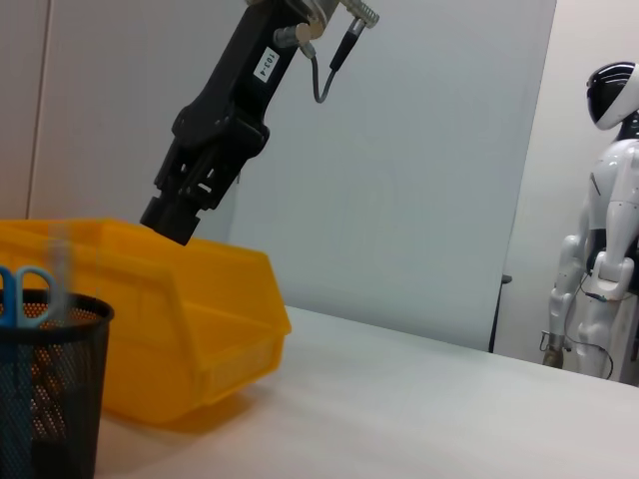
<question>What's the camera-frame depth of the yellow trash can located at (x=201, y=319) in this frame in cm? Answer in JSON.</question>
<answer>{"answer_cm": 54.9}</answer>
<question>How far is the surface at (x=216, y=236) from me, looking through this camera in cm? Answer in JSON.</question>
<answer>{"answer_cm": 88.6}</answer>
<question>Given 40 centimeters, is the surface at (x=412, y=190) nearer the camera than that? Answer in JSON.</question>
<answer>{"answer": false}</answer>
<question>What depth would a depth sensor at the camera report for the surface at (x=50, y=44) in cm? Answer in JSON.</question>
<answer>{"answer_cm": 53.0}</answer>
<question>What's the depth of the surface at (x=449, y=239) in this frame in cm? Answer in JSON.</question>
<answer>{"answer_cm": 82.6}</answer>
